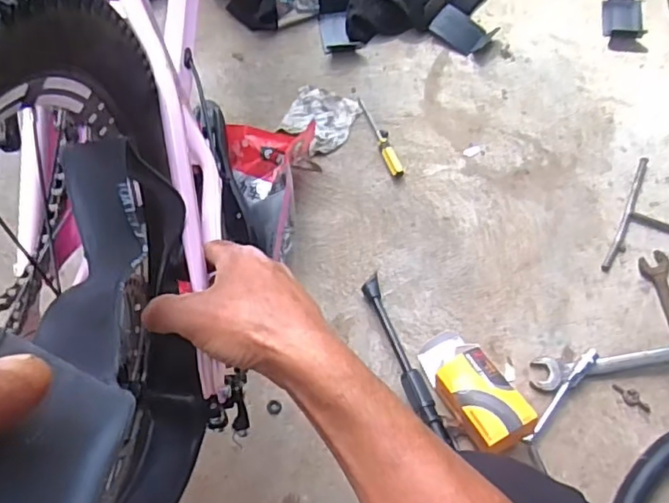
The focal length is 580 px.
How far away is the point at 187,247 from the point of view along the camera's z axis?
407 millimetres

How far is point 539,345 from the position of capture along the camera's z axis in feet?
2.436

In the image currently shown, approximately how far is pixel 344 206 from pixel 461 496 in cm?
58.7

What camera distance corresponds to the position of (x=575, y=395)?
708 millimetres

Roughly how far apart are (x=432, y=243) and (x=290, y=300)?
49.0 centimetres

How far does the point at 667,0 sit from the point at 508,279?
57.1 centimetres

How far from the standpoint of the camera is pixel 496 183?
85.3 cm

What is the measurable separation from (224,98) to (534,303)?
22.71 inches

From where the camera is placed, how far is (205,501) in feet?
2.180

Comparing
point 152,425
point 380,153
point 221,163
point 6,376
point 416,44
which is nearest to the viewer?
point 6,376

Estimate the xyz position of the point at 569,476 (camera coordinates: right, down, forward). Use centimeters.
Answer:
(28.1, 27.0, 67.5)

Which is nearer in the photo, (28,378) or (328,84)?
(28,378)

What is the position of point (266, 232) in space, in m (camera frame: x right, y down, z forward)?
(-0.091, -0.024, 0.793)

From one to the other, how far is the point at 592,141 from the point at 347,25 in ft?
1.406

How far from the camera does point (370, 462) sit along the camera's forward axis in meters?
0.310

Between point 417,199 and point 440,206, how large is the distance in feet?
0.116

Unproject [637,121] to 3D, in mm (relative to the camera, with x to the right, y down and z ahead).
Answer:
(456, -193, 900)

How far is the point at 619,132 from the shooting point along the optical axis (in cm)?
88.8

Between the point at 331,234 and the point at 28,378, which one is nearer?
the point at 28,378

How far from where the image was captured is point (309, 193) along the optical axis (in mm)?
856

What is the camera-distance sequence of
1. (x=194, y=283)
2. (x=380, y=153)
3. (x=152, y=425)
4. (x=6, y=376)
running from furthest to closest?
(x=380, y=153)
(x=152, y=425)
(x=194, y=283)
(x=6, y=376)

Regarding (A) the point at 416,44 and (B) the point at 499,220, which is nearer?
(B) the point at 499,220

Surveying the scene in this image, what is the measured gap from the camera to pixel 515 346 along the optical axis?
0.741m
